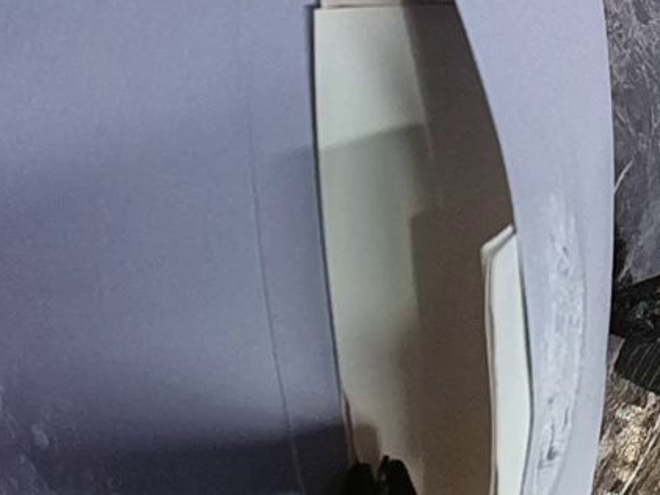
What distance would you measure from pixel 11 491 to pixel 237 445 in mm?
36

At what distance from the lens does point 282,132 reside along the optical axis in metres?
0.079

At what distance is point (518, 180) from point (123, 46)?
0.082 meters

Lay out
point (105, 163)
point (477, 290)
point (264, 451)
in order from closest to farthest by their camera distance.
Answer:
1. point (105, 163)
2. point (264, 451)
3. point (477, 290)

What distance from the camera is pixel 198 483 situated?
3.13 inches

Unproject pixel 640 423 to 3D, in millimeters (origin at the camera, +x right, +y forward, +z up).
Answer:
(139, 208, -83)

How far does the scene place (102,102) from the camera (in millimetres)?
63

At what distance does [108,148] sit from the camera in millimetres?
64

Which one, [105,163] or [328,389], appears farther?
[328,389]

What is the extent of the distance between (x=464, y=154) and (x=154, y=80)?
60 mm

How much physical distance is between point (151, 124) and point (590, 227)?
112mm

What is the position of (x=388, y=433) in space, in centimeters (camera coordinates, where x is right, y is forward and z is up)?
(1.1, 10.1, -3.6)

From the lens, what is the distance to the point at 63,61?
2.31 inches

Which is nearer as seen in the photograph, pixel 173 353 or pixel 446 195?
pixel 173 353

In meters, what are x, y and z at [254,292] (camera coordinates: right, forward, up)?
(-0.011, 0.080, -0.007)

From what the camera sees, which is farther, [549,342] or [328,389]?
[549,342]

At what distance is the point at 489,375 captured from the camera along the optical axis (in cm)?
11.3

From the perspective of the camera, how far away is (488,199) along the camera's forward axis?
0.344 ft

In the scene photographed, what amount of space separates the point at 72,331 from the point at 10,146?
0.025 m

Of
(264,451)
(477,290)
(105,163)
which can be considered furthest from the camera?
(477,290)

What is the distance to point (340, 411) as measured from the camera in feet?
0.308

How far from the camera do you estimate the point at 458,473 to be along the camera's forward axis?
0.112 metres

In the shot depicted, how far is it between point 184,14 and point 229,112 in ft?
0.050
